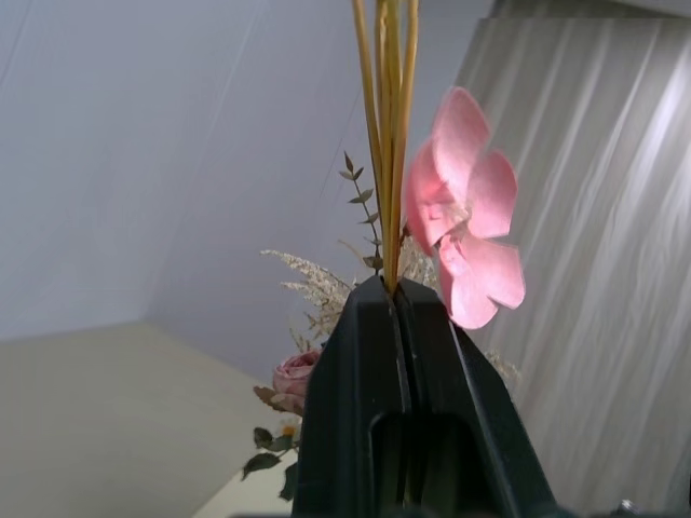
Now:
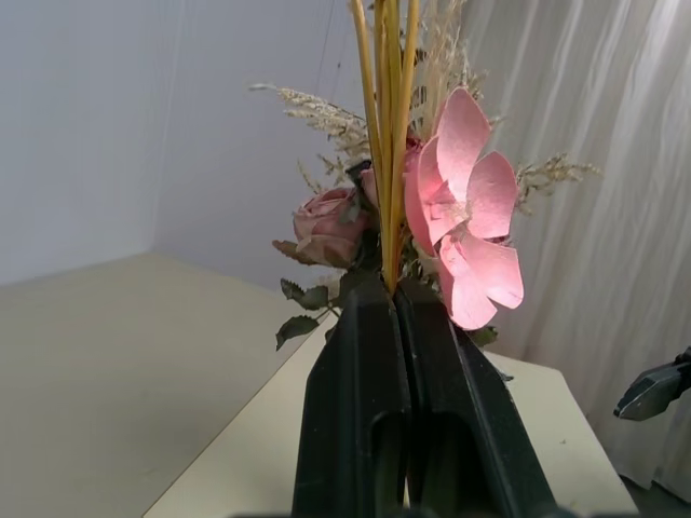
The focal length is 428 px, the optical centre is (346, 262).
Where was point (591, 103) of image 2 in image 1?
[576, 229]
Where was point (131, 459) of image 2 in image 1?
out of view
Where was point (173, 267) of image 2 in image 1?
[162, 340]
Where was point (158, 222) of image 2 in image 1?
[156, 294]
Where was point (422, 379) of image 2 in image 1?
on the gripper
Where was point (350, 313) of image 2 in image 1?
on the gripper
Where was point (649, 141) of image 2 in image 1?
[628, 272]
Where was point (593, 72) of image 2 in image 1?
[579, 202]
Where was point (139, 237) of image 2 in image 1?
[136, 307]
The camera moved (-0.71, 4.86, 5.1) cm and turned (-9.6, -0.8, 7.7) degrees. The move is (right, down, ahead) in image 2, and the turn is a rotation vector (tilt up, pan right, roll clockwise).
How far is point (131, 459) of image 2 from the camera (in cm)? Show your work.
In image 1: out of view, so can't triangulate
Estimated depth ≈ 33.1 cm
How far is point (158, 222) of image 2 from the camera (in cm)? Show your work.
In image 1: (156, 294)
Lens distortion: small
Corrected for the turn = (156, 294) rotated by (9.6, 0.8, -7.7) degrees = (165, 247)
Shift in y = 247 - 222 = 25 px
Pixels from centre = 247 - 262 = -15 px
Depth = (focal length × move down - pixels from centre × move ahead) / shift = (428 × 4.86 - (-15) × 5.1) / 25 = (2080.08 - (-76.5)) / 25 = 2156.58 / 25 = 86.3 cm
